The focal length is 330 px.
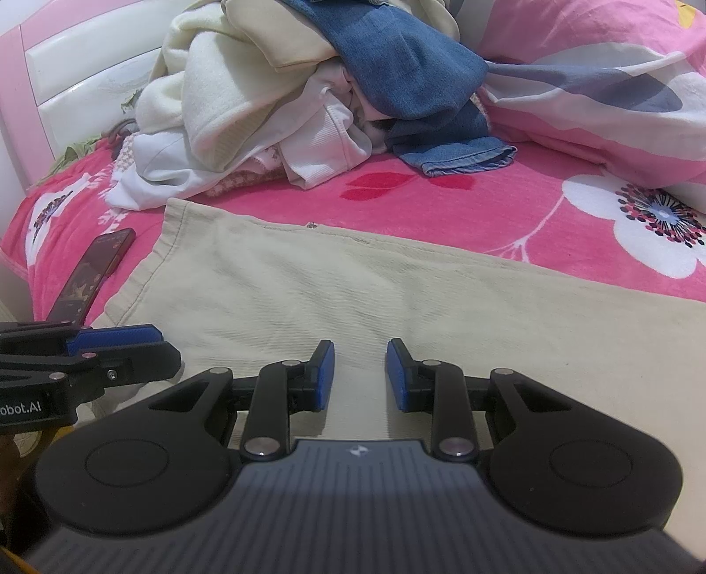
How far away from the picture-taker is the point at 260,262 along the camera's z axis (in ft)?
0.620

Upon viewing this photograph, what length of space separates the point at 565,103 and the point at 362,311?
319 mm

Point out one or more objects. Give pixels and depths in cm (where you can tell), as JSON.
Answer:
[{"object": "white headboard", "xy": [79, 79]}, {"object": "trousers", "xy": [353, 291], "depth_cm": 17.3}]

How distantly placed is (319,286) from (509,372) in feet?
0.364

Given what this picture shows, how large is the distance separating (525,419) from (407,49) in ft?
1.181

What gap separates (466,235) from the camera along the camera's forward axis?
25.5 centimetres

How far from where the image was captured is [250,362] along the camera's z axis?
0.146 meters

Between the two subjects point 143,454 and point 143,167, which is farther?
point 143,167

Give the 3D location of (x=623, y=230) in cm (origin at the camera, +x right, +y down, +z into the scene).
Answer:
(26.2, -4.4, 24.5)

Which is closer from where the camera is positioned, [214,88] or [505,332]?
[505,332]

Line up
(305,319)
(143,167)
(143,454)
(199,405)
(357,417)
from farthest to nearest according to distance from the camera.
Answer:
(143,167) > (305,319) > (357,417) > (199,405) > (143,454)

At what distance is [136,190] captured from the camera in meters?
0.330

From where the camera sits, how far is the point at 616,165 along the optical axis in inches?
11.81

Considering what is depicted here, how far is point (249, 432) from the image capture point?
6.1 cm

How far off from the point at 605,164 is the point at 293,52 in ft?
1.258

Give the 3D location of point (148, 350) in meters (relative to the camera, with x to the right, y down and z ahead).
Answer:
(-0.102, 0.036, 0.135)

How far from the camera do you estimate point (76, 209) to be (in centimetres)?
38.2

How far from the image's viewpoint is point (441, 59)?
0.299 m
